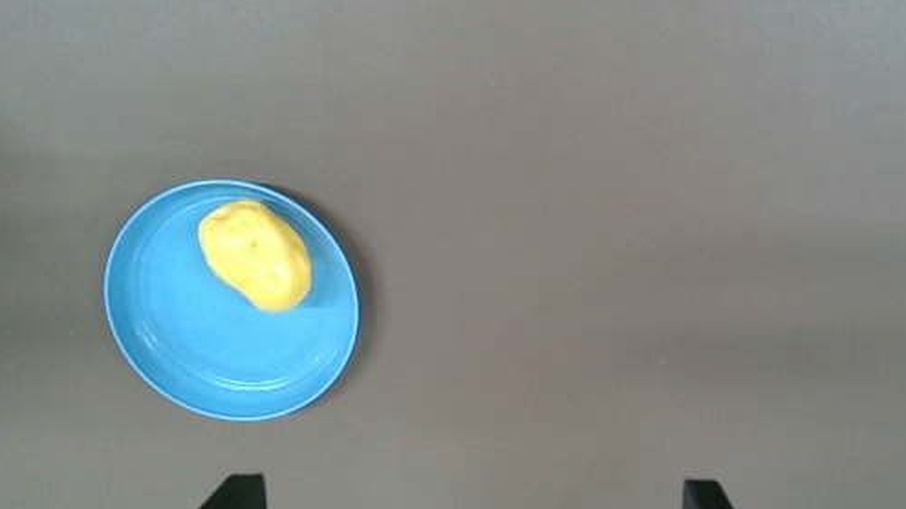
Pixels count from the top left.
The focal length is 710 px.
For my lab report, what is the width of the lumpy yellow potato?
roughly 6.0 centimetres

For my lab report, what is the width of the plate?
roughly 19.7 centimetres

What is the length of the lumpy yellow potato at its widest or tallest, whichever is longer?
It measures roughly 8.9 centimetres.

